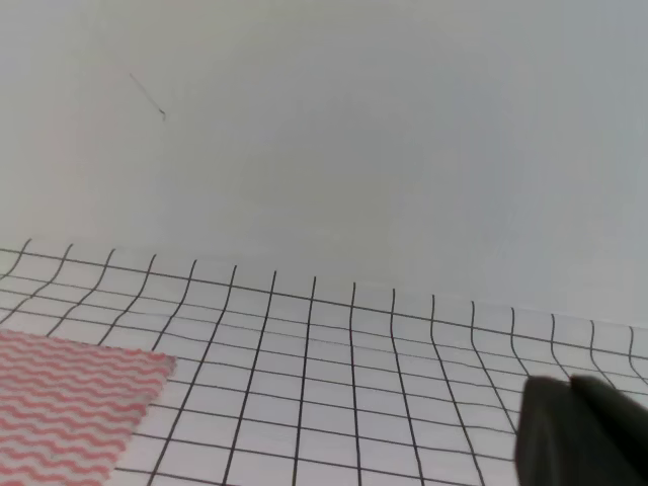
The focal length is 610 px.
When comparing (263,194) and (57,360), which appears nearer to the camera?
(57,360)

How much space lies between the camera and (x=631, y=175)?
0.72m

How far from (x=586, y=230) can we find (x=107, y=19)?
1.929 feet

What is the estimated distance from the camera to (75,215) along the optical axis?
2.401ft

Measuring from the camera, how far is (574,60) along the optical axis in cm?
65.6

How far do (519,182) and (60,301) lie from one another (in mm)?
521

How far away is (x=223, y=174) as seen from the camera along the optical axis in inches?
28.01

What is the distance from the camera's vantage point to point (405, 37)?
25.27 inches

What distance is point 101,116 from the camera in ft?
2.24

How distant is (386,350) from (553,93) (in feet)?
1.09

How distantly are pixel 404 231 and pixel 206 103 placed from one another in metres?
0.27

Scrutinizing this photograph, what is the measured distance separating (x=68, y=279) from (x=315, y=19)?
379 millimetres

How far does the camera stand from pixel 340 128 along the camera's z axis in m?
0.69

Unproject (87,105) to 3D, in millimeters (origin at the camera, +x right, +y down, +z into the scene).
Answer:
(-246, -169, 676)

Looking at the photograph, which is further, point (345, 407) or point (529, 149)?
point (529, 149)

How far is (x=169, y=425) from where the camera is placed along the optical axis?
49.1 cm

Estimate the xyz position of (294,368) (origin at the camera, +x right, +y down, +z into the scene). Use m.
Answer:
(-0.019, 0.104, 0.596)

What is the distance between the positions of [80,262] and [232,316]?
0.632ft

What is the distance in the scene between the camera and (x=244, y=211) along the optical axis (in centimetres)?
73.2

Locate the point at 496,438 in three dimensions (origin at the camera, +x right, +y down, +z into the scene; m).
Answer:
(0.164, 0.159, 0.556)
